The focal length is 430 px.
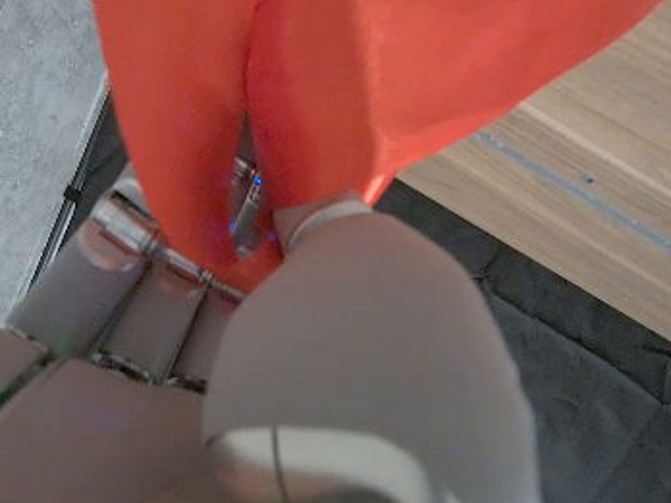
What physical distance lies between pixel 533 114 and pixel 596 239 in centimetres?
24.6

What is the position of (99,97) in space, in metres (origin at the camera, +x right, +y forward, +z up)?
(-0.443, 0.756, 0.267)

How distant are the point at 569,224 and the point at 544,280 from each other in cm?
31.9

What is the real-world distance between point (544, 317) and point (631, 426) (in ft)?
0.848

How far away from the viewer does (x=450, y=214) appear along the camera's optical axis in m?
0.844

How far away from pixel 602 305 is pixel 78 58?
100.5 centimetres

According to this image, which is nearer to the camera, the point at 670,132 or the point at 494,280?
the point at 670,132

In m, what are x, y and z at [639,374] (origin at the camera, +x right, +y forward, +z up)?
(0.558, 0.896, -0.218)

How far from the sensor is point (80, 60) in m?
0.654

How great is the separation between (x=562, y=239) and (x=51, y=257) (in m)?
0.886

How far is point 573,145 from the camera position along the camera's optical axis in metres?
0.426

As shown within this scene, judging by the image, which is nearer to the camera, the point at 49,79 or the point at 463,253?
the point at 49,79

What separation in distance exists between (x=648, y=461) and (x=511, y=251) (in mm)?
463

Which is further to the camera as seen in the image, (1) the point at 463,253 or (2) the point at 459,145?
(1) the point at 463,253

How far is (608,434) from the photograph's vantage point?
0.899m

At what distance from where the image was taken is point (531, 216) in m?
0.614

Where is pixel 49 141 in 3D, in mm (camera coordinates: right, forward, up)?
(-483, 663, 172)

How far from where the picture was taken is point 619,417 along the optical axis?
2.946ft

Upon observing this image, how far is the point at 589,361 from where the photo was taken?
35.00 inches

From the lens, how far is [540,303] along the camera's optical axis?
0.874m

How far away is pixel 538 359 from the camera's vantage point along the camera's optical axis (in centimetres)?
88.3

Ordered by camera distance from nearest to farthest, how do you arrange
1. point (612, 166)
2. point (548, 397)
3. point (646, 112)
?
point (646, 112), point (612, 166), point (548, 397)

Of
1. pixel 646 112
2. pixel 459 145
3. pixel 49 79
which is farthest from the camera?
pixel 49 79
